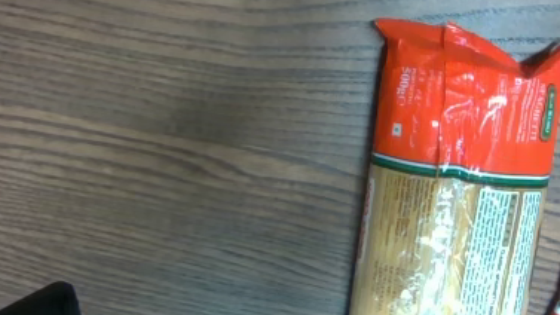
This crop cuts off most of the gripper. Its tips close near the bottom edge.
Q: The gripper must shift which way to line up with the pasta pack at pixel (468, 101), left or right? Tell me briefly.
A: Right for the pasta pack at pixel (468, 101).
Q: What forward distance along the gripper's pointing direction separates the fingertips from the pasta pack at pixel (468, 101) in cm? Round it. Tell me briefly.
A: About 12 cm along the axis.
